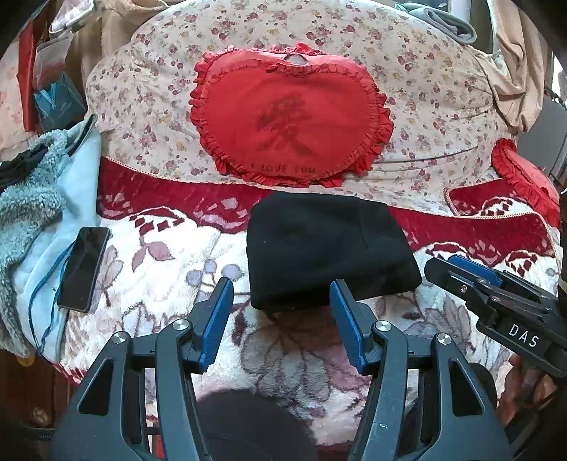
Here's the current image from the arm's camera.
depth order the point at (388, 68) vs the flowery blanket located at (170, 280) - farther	The point at (388, 68).
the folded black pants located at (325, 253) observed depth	23.6 centimeters.
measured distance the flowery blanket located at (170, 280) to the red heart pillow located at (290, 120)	34.2 centimeters.
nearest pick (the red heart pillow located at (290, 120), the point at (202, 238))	The point at (202, 238).
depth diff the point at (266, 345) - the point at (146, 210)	-14.1 centimeters.
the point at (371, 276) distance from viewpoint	22.1 centimeters.
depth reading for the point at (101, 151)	39.6 centimeters.
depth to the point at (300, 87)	34.2 centimeters.
